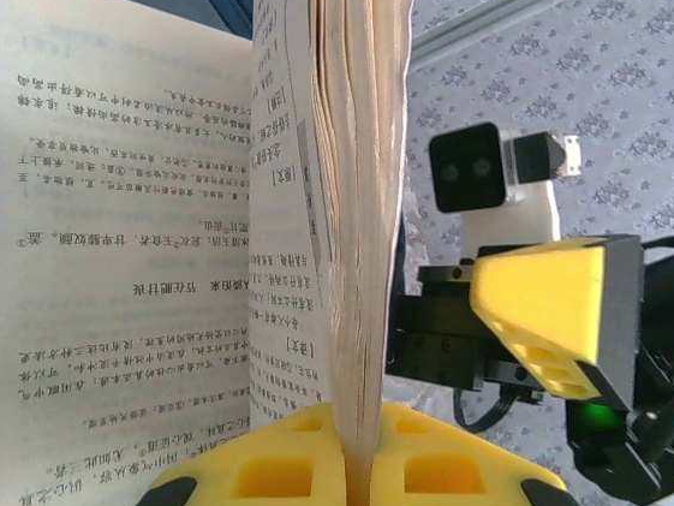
Seen from the camera, the surface at (332, 182) lies at a depth of 7.3 centimeters.
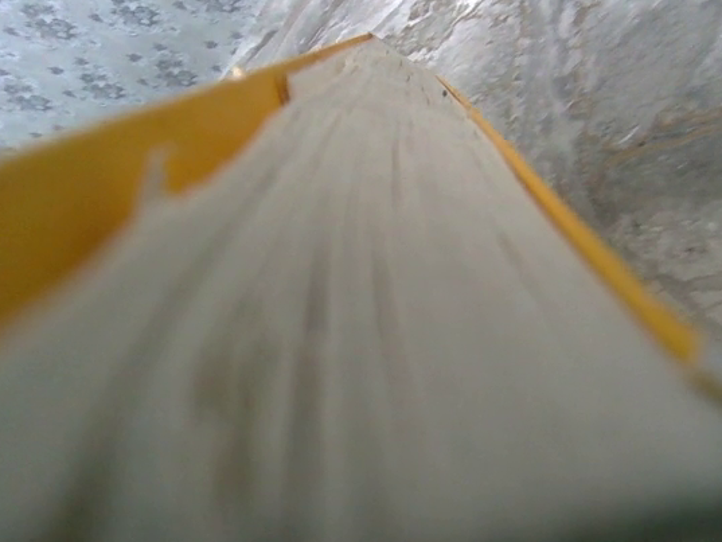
Seen from the camera, the surface at (223, 4) lies at a depth of 56.4 centimeters.
